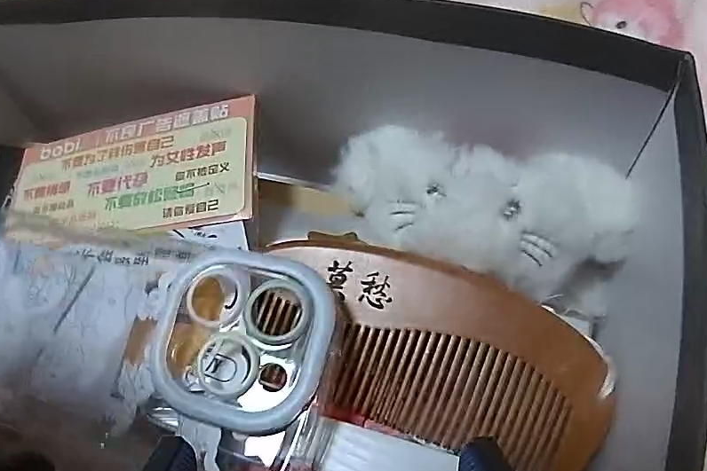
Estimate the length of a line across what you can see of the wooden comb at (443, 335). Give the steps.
True size ≈ 5.0 cm
Edges: (411, 436), (465, 270)
Size in pixels = √((465 − 411)² + (436 − 270)²) = 175 px
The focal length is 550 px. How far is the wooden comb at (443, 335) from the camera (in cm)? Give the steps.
Distance = focal length × true size ÷ size in pixels = 550 × 5.0 ÷ 175 = 15.7 cm
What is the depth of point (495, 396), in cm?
14.7
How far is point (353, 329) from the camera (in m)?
0.159
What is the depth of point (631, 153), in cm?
15.3
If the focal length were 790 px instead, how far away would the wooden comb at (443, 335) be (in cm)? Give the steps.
Distance = focal length × true size ÷ size in pixels = 790 × 5.0 ÷ 175 = 22.6 cm
